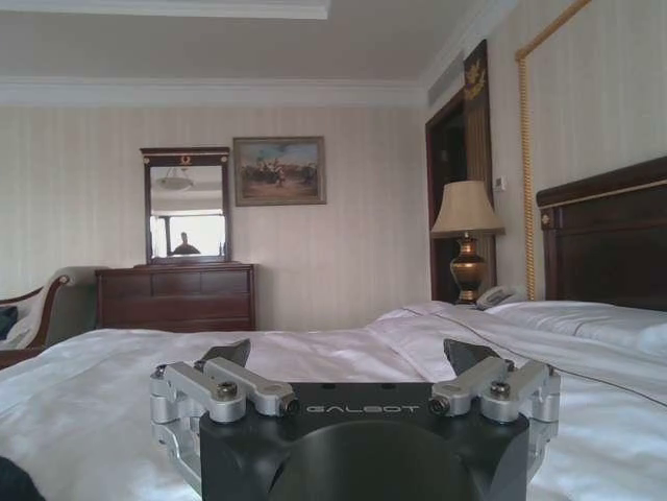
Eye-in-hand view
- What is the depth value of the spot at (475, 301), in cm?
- 240.1cm
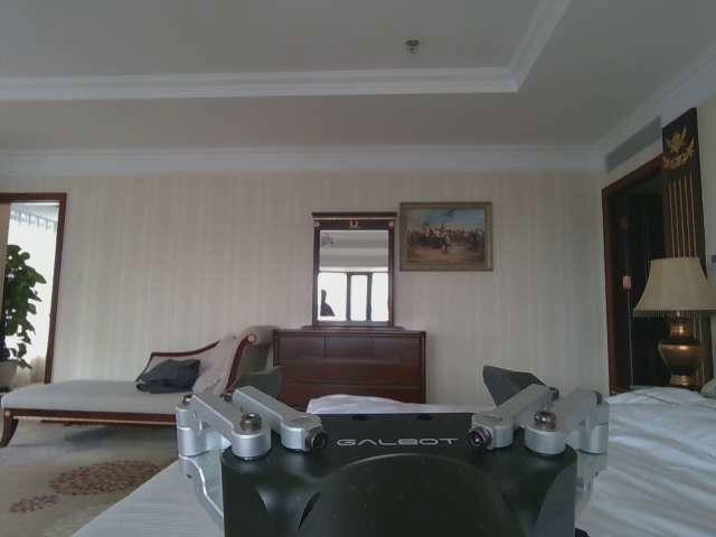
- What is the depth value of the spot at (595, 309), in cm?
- 372.1cm
